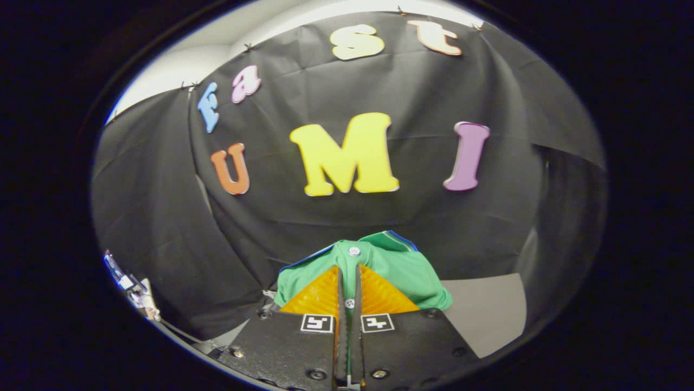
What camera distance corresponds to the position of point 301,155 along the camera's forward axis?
62.5cm

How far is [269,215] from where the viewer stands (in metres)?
0.83

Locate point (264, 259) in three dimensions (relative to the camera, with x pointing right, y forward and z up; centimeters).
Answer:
(-63.4, 107.2, -51.5)

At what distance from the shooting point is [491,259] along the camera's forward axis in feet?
1.94

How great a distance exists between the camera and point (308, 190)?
690 mm

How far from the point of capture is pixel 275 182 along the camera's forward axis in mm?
723

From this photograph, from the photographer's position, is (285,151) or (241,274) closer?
(285,151)

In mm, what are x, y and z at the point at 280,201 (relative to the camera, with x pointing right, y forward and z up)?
(-335, 766, -19)

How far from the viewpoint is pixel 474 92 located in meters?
0.35

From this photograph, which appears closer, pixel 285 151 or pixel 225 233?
pixel 285 151

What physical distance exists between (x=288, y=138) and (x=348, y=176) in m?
0.29

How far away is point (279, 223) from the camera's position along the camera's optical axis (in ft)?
2.75

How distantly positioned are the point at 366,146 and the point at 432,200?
1.048 ft

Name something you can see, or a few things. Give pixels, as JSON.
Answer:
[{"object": "pale ceiling strip", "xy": [217, 49]}, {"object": "green shirt", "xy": [404, 271]}]

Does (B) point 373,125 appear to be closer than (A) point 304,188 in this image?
Yes

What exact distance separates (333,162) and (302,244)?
0.53 m

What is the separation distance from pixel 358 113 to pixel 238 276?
146.5 cm

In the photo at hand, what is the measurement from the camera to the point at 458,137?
0.46 metres
